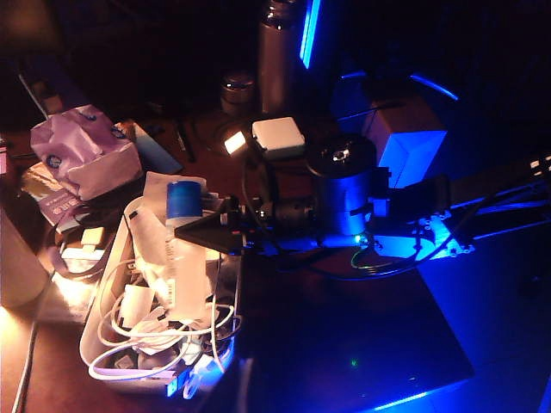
The purple packet @ (x=82, y=155) lies at a distance from the glue @ (x=185, y=259) of about 0.239 meters.
Checking the purple packet @ (x=82, y=155) against the box @ (x=103, y=310), the farther from the camera turns out to be the purple packet.
For the surface at (x=528, y=246) versus the glue @ (x=185, y=259), closer to the camera is the glue @ (x=185, y=259).
The surface at (x=411, y=29) has a depth from the camera of 1.905 meters.
Measured in 3D, the distance from the box @ (x=103, y=310) to the surface at (x=476, y=76) is 2.071 meters.
